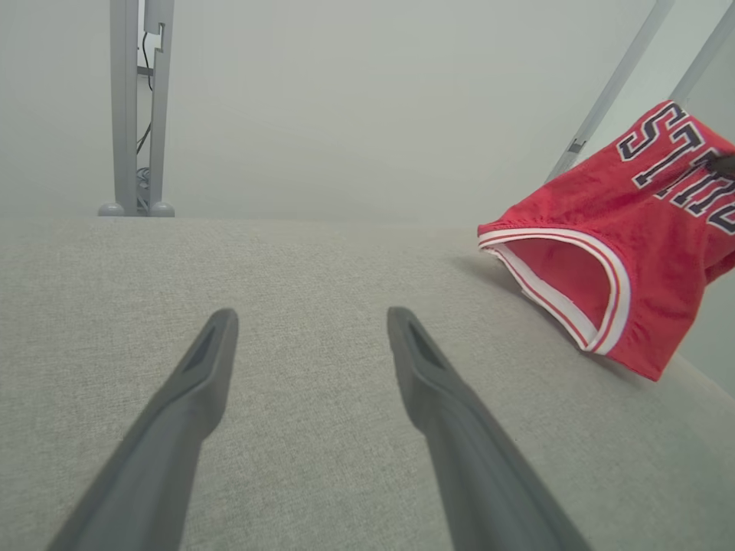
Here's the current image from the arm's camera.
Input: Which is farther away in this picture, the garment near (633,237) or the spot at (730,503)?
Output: the garment near (633,237)
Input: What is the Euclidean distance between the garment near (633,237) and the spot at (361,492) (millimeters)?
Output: 351 mm
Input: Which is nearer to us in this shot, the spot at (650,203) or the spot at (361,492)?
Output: the spot at (361,492)
